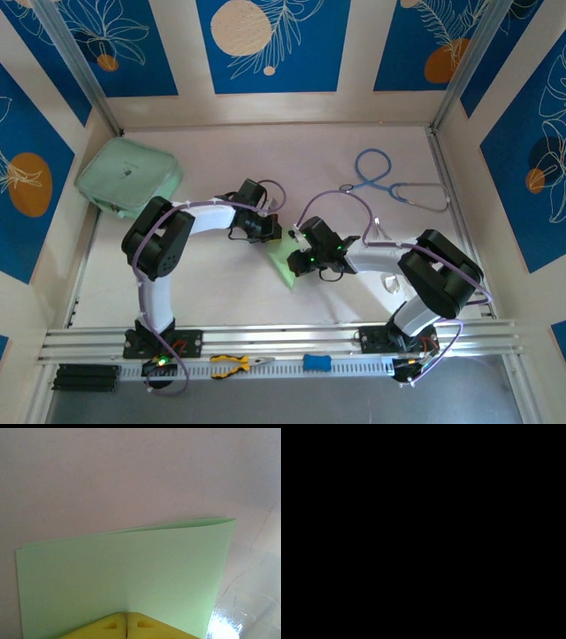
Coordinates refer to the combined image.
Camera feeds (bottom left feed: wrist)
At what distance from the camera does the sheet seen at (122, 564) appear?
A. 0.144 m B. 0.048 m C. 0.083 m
C
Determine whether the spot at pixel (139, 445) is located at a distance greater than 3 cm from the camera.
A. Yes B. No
A
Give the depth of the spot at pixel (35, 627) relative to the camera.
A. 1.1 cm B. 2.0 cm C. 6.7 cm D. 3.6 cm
C
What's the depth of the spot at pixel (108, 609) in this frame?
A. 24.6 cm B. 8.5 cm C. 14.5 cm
B
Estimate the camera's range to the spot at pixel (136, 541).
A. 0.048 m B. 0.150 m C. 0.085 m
C
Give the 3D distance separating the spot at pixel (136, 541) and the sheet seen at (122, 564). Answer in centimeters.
0.9 cm
